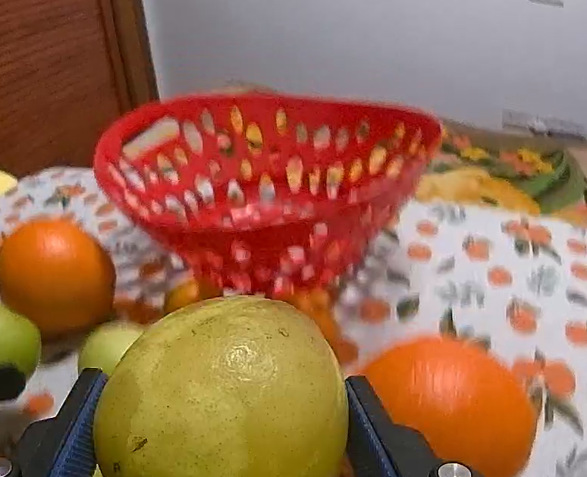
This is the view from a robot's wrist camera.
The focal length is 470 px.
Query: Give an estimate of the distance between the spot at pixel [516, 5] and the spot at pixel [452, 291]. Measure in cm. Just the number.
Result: 195
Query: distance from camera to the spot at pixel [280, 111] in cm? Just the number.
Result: 43
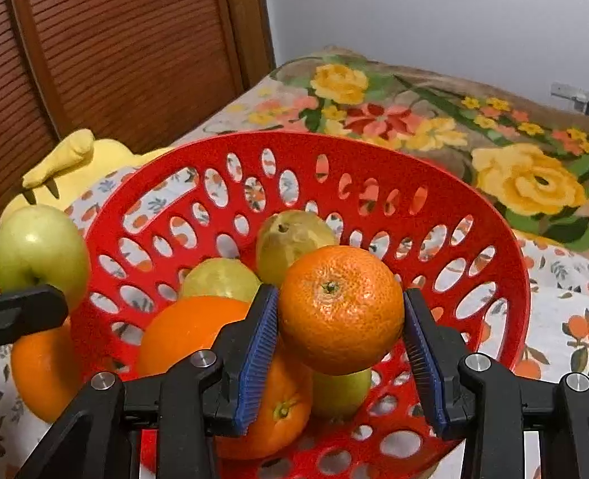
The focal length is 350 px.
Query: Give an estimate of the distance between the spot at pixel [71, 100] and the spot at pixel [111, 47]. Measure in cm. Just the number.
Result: 18
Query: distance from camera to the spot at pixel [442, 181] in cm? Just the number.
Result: 20
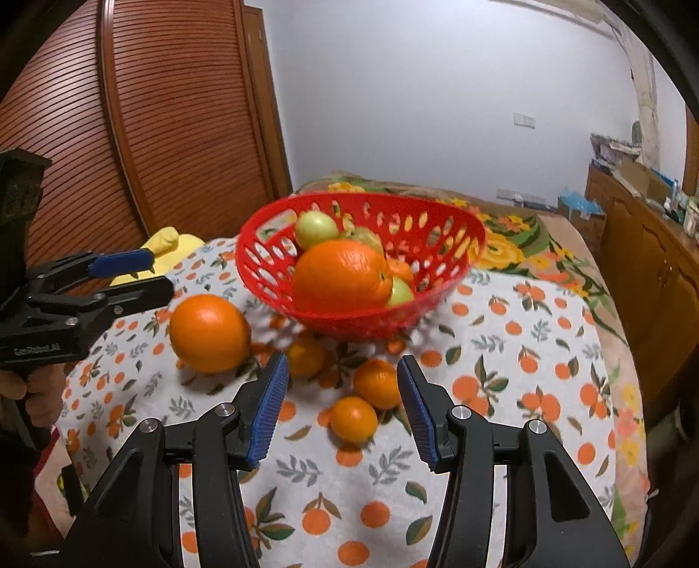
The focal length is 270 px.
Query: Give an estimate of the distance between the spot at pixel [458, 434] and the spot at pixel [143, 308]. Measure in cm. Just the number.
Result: 16
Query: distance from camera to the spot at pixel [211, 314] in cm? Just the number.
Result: 22
